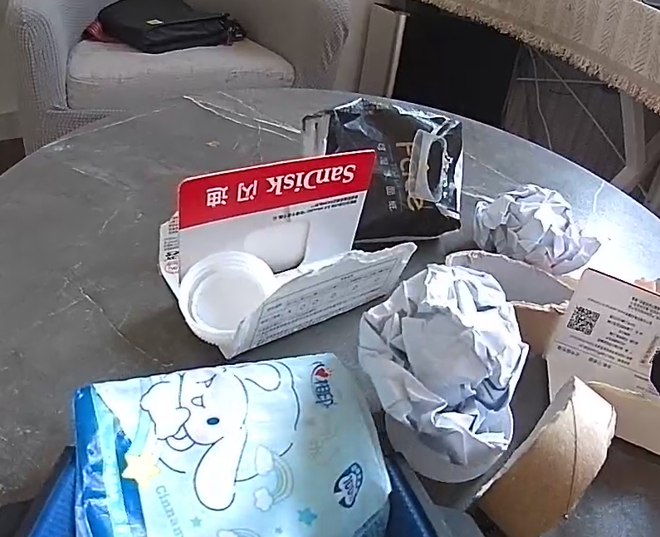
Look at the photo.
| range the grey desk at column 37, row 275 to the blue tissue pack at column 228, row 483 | 12.5 cm. |
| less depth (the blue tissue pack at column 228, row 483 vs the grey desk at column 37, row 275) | The blue tissue pack. |
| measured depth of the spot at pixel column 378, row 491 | 10.4 cm. |
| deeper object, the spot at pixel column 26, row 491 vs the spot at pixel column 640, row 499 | The spot at pixel column 640, row 499. |
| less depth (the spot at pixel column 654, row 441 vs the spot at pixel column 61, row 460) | The spot at pixel column 61, row 460. |
